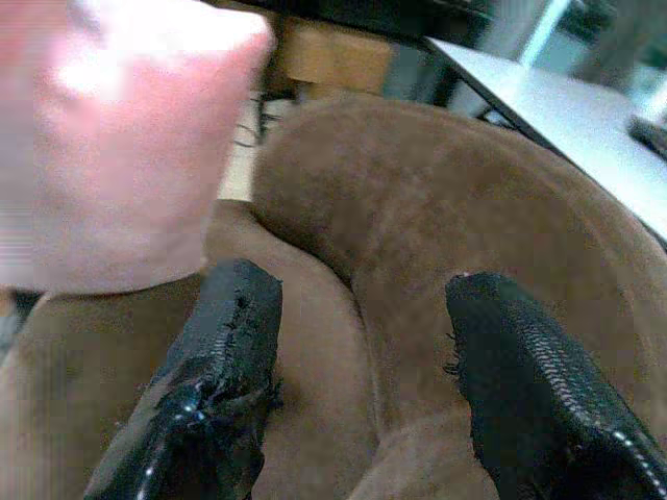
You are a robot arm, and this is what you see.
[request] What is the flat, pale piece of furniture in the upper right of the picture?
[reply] A white table
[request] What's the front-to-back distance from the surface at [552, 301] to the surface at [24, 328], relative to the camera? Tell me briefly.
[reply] 113 mm, approximately.
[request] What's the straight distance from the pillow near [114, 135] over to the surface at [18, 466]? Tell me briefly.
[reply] About 365 mm, straight-line.
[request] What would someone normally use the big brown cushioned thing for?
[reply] Sitting or lounging
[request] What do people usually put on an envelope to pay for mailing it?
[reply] A postage stamp
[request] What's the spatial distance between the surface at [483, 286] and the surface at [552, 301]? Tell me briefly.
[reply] Roughly 419 mm.
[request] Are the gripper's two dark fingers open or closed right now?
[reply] Open
